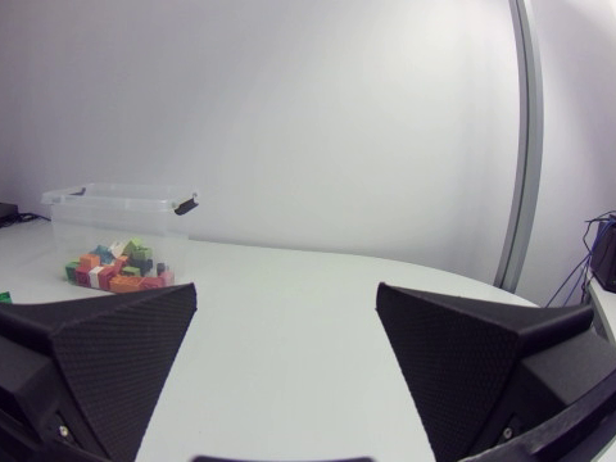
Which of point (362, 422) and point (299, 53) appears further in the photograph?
point (299, 53)

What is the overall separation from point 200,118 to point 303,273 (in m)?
0.50

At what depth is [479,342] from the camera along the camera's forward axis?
0.05 meters

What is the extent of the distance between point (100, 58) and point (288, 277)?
3.006ft

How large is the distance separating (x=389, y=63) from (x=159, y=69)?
0.67m

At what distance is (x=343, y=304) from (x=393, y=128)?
1.661ft

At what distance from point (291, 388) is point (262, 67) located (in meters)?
0.75

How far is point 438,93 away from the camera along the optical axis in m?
0.73

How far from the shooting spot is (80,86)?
2.195ft

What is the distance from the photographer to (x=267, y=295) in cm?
52.8

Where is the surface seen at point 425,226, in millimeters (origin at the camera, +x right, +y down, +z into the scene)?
(351, -11, 824)

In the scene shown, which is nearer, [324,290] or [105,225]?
[105,225]

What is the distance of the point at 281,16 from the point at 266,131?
35.2 centimetres

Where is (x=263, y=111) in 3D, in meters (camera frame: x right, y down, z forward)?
(-0.116, -0.321, 0.730)

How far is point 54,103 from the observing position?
2.206ft

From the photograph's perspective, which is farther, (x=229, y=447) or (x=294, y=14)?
(x=294, y=14)

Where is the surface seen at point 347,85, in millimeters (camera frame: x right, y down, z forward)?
(111, -393, 719)

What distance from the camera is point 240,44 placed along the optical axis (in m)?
0.68

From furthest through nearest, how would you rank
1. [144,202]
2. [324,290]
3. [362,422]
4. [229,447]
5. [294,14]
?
[294,14], [324,290], [144,202], [362,422], [229,447]

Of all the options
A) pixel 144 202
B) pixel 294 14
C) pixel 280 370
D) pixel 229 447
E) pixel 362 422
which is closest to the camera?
pixel 229 447

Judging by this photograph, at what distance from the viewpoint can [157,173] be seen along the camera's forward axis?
761 millimetres

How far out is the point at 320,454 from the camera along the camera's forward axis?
0.699 feet

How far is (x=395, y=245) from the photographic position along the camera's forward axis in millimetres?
836
